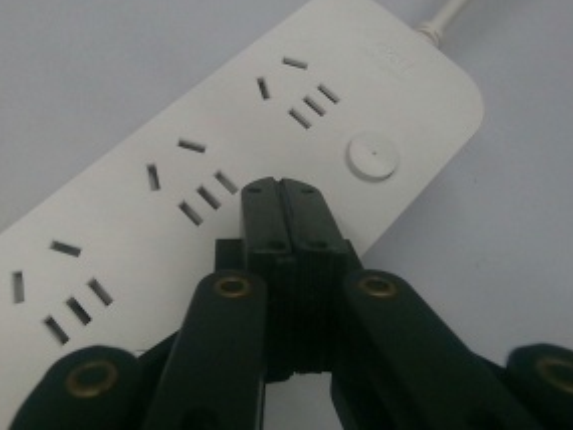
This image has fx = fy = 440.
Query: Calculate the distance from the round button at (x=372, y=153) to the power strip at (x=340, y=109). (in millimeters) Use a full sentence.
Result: As the crow flies, the round button at (x=372, y=153) to the power strip at (x=340, y=109) is 16 mm.
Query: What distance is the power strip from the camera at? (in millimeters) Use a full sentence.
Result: The power strip is at a depth of 127 mm.
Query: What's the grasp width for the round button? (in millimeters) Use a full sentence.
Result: To grasp the round button, the gripper must open about 14 mm.
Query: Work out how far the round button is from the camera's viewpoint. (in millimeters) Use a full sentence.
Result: In camera coordinates, the round button has a depth of 121 mm.
